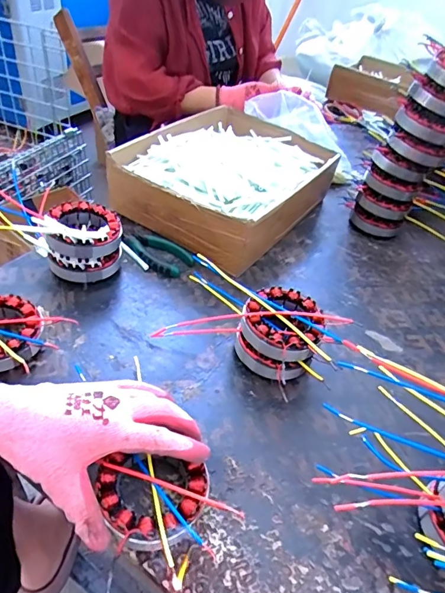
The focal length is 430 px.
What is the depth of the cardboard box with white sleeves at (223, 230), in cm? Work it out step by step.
Edge pixels: (114, 148), (282, 238)
Real size ≈ 30.0 cm
Apparent size = √((282 - 114)² + (238 - 148)²) = 191 px
Depth = focal length · real size / apparent size = 430 · 30.0 / 191 = 67.5 cm
